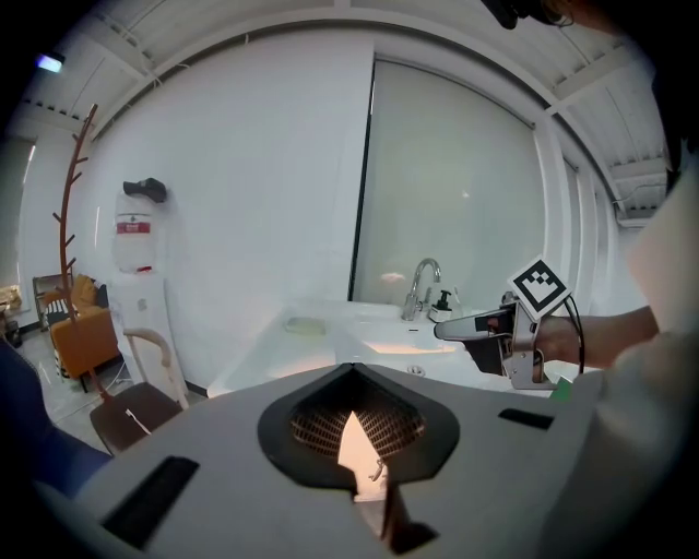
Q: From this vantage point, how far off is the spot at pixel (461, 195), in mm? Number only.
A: 779
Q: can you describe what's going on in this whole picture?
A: it's a fisheye view of a bright white room with a sink and a curved chrome tap near the middle. an arm on the right has a metal device with a black and white square marker on it, and a dark gripper part pokes in at the bottom. over on the left there's a water dispenser, a wooden chair, a coat stand and an orange armchair.
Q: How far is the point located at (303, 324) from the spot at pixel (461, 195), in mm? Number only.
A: 1045
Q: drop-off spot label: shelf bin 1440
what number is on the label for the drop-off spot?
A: shelf bin 1440
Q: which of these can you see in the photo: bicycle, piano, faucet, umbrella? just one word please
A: faucet
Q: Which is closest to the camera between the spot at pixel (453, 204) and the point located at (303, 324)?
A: point located at (303, 324)
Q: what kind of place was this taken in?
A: it's a white-walled indoor room with a sink area.
